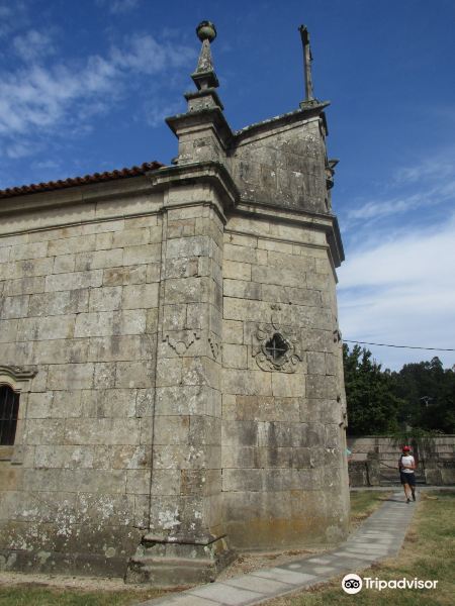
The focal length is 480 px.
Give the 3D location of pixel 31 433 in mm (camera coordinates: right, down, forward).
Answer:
(-2935, 1964, 7164)

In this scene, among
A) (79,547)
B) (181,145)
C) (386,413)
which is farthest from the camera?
(386,413)

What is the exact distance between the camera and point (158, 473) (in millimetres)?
6270

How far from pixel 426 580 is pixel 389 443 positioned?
19.5m

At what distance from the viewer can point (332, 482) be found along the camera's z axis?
739 cm

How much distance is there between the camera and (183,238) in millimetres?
7270

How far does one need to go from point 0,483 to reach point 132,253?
157 inches

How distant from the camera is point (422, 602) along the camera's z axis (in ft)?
15.1

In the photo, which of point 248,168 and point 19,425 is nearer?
point 19,425

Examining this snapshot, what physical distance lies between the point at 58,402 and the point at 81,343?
936 mm

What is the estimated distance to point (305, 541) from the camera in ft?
23.1

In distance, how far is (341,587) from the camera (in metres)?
5.10

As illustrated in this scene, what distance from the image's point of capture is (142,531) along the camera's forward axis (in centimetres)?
625

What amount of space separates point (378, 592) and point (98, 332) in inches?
196

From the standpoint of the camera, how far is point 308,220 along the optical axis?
28.3ft

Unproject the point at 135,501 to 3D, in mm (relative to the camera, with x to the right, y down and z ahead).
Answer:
(-1231, 2672, 6422)

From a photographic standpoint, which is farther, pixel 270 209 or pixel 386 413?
pixel 386 413

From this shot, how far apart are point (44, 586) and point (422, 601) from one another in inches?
170

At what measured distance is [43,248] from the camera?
824cm

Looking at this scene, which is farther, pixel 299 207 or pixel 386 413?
pixel 386 413

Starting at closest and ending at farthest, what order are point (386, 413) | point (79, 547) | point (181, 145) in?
point (79, 547), point (181, 145), point (386, 413)

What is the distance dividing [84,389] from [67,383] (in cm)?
32

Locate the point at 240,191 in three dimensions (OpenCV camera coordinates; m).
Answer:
(0.22, -1.97, 8.41)
